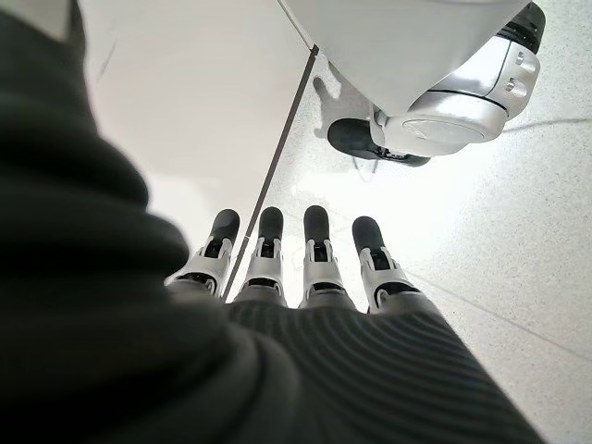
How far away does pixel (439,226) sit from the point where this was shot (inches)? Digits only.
19.3

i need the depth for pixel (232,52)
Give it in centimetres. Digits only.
28.4

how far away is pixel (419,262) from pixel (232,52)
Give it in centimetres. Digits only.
45.8

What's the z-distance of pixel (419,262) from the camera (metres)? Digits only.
0.509

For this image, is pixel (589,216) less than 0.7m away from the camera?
yes

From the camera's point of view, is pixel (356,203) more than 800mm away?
no

